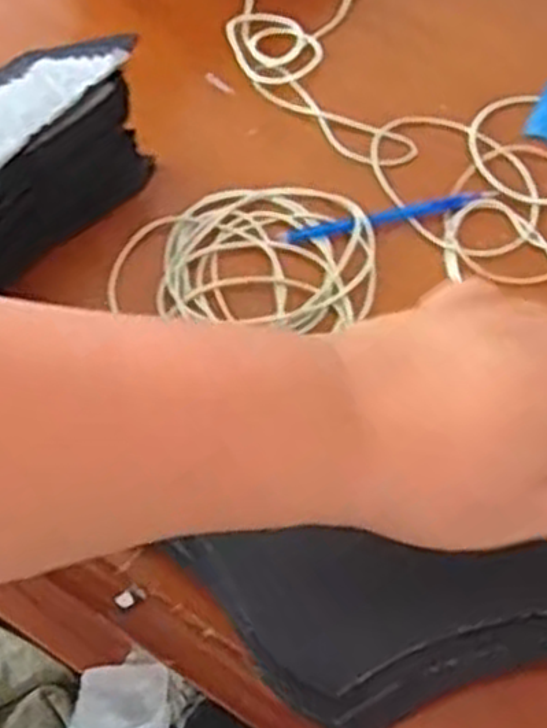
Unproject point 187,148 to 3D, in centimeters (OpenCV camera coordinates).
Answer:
(-4.2, -10.4, 49.8)

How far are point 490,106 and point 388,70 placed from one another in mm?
55

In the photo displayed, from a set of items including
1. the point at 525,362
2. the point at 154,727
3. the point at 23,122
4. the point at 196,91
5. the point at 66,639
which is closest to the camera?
the point at 525,362

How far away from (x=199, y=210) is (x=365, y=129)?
0.316ft

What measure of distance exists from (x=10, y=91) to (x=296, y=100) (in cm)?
15.1

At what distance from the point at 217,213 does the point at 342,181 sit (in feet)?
0.214

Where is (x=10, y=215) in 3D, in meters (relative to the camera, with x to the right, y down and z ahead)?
(-0.112, -0.063, 0.434)

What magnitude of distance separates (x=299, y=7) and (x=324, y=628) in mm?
344

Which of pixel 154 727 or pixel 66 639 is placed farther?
pixel 66 639

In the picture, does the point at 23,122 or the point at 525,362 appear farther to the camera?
the point at 23,122

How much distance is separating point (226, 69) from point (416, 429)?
30.3 centimetres

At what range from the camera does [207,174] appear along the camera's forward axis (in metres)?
0.491

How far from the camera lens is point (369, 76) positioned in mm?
528

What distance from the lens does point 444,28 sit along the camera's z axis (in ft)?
1.799

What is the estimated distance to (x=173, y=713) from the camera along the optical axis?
0.664 m

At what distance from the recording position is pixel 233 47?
53.5 centimetres

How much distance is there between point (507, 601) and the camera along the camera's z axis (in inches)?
14.07

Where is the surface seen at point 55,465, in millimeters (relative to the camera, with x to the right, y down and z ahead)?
(-57, 27, 261)

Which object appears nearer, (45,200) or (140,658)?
(45,200)

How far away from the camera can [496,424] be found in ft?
0.972

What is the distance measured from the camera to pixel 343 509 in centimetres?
29.4

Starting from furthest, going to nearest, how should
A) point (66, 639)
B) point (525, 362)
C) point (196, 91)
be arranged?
point (66, 639)
point (196, 91)
point (525, 362)

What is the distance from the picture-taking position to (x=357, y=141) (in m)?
0.508
